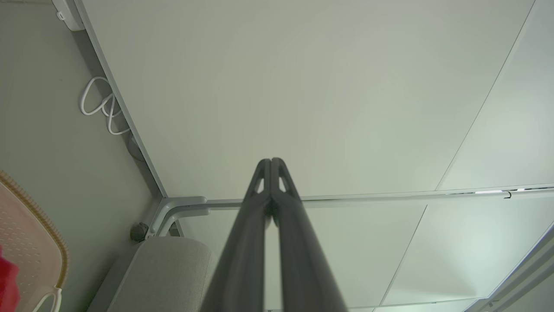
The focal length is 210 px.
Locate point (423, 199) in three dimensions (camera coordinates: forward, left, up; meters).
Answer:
(0.909, -0.641, -0.221)

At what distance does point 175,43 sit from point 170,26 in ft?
0.133

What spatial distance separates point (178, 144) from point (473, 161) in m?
1.151

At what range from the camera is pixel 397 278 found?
1301mm

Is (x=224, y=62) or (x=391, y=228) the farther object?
(x=391, y=228)

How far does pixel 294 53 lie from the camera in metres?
0.594

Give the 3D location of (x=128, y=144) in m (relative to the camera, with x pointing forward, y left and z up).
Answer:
(0.784, 0.562, 0.016)

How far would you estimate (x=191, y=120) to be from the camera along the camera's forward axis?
0.704 metres

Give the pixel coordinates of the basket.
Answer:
(26, 234)

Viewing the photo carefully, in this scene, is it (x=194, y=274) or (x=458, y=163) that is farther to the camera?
(x=458, y=163)

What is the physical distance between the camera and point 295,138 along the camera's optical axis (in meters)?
0.754

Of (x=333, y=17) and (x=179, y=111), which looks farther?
(x=179, y=111)

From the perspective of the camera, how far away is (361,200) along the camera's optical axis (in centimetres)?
91.9

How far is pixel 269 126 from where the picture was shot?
0.725 m

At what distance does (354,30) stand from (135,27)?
1.915ft

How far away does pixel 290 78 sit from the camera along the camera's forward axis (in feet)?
2.077

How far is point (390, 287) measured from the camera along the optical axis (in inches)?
54.03

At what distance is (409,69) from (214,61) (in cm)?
57.5
